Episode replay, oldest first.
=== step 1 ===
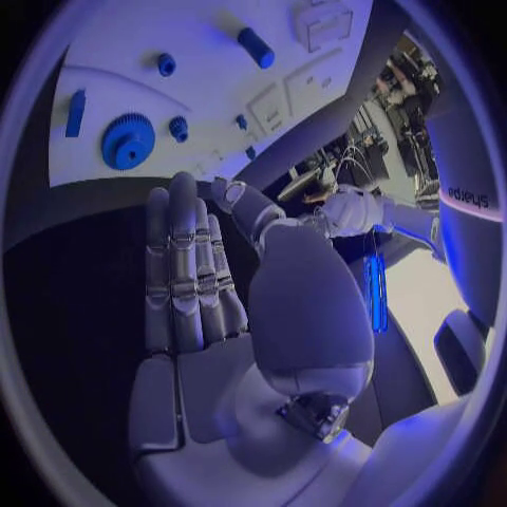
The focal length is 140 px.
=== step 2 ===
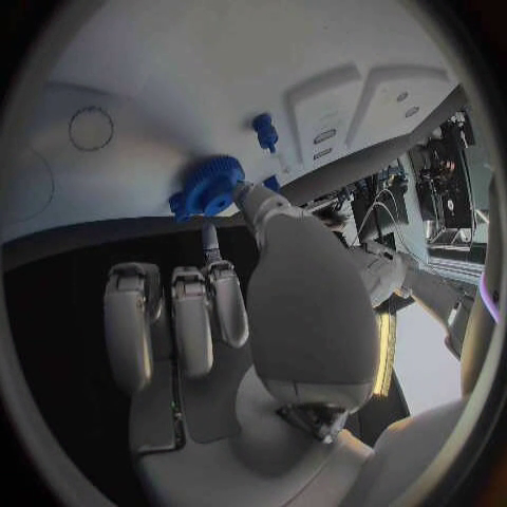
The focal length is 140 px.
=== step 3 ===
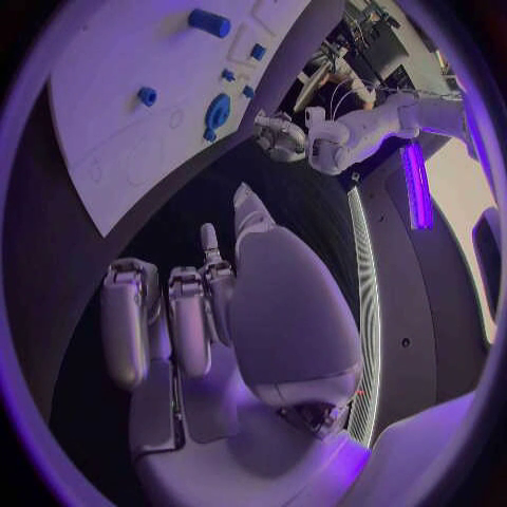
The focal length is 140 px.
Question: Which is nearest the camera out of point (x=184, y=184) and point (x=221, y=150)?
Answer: point (x=184, y=184)

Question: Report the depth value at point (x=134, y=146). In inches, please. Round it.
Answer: 4

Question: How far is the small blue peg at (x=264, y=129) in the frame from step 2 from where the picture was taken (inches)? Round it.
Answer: 3

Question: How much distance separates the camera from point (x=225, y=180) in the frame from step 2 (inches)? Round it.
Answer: 4

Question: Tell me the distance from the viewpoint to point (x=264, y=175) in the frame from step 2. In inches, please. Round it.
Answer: 7

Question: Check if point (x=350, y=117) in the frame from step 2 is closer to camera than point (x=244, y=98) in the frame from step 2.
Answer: No.

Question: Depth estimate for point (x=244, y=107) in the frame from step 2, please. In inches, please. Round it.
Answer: 3

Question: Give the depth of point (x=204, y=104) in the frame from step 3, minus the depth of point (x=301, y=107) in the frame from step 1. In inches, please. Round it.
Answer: -2

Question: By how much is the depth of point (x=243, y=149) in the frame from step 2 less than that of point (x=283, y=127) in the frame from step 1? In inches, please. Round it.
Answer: 6

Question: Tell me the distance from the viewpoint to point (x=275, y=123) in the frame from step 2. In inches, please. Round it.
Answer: 3

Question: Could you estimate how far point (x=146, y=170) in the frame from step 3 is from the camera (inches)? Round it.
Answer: 6

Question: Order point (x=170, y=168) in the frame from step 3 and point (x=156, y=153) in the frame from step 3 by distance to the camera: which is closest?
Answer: point (x=156, y=153) in the frame from step 3

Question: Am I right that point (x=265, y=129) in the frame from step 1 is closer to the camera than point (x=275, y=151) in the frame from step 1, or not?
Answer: Yes.

